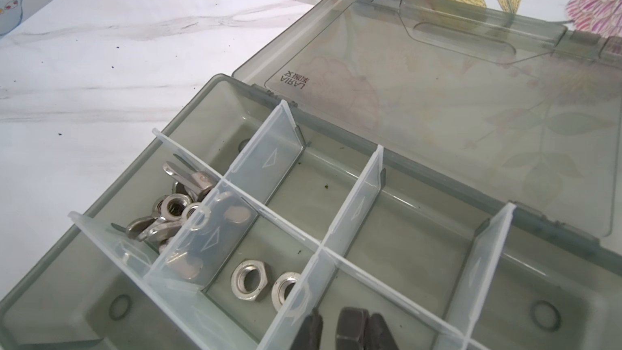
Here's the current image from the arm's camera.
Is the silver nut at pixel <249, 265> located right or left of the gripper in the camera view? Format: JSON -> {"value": "left"}
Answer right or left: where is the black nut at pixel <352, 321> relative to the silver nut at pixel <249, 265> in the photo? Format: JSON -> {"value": "right"}
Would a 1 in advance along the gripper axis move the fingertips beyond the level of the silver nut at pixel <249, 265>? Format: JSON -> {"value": false}
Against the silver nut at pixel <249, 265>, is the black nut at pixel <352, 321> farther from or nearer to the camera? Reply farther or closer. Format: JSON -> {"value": "closer"}
